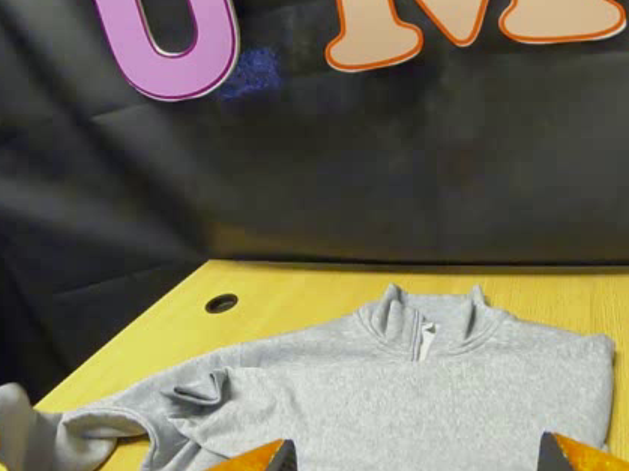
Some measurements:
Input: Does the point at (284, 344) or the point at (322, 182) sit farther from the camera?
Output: the point at (322, 182)
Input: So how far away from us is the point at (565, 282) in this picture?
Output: 59.8 cm
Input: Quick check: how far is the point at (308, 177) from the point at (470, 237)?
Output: 25.4 cm
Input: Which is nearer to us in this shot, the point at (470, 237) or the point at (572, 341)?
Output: the point at (572, 341)
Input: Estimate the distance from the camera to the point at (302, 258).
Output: 81.3 cm
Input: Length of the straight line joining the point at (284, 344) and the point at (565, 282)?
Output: 39.4 cm
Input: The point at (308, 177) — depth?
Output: 70.4 cm
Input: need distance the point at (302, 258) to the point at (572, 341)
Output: 47.3 cm
